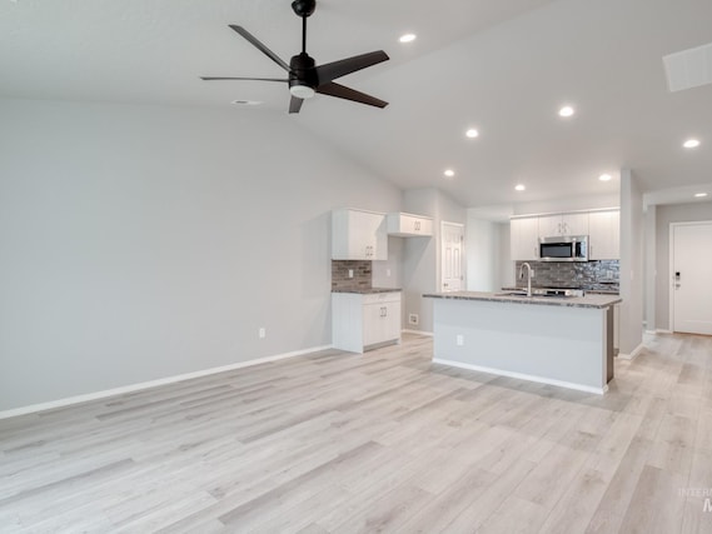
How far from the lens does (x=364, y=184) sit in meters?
6.73

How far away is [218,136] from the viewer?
489 centimetres

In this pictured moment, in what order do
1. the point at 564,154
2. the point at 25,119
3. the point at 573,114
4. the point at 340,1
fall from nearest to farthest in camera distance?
the point at 340,1
the point at 25,119
the point at 573,114
the point at 564,154

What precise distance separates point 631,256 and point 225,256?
540 centimetres

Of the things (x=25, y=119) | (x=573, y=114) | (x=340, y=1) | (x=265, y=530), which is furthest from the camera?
(x=573, y=114)

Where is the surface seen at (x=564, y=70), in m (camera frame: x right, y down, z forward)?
(1.95, -1.83, 3.68)

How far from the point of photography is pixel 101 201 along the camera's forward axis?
4046mm

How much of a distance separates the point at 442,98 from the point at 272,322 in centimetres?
350

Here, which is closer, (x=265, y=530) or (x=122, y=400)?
(x=265, y=530)

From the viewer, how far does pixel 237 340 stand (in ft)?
16.7

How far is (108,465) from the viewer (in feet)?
8.87

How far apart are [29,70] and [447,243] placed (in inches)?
240

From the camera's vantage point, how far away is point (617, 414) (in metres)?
3.38

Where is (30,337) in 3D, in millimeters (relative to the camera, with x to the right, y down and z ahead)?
(-2898, 626, 3695)

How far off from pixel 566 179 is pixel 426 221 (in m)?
2.28

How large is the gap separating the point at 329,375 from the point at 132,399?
6.52 feet

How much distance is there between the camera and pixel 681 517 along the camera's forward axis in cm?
201

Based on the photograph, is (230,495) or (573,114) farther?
(573,114)

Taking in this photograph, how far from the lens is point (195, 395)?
4.05 meters

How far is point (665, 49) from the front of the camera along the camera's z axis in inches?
126

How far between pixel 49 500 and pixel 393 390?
274 cm

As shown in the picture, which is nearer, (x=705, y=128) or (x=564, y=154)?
(x=705, y=128)

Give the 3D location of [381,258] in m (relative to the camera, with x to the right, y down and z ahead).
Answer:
(0.41, -0.14, 6.48)
